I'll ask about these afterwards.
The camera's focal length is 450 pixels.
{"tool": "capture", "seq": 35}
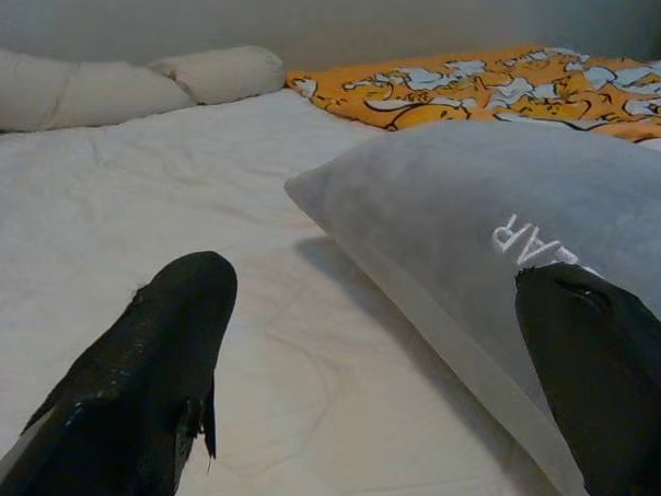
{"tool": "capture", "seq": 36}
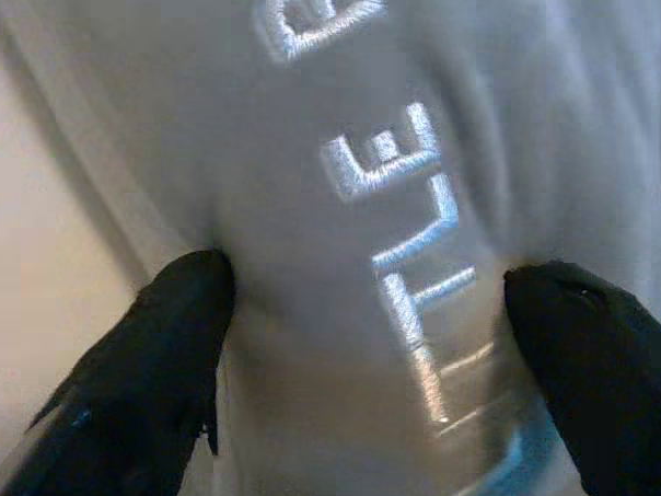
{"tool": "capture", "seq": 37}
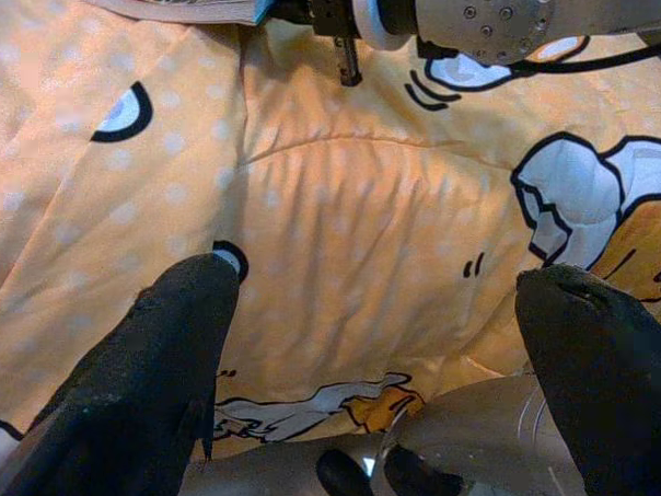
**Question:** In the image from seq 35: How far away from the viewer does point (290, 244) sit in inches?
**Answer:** 20 in

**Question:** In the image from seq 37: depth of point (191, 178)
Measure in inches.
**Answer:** 9 in

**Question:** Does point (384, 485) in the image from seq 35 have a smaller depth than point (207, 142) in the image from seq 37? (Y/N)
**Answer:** N

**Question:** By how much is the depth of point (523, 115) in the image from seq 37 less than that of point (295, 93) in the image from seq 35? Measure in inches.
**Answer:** 28 in

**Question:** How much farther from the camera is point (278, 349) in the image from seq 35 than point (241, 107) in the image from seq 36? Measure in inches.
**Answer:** 12 in

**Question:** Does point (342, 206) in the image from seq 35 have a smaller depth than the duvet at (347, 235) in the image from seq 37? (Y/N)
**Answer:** N

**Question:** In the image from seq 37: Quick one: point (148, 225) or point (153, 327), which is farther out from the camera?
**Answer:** point (148, 225)

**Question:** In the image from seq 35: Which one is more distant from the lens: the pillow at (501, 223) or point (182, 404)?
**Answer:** the pillow at (501, 223)

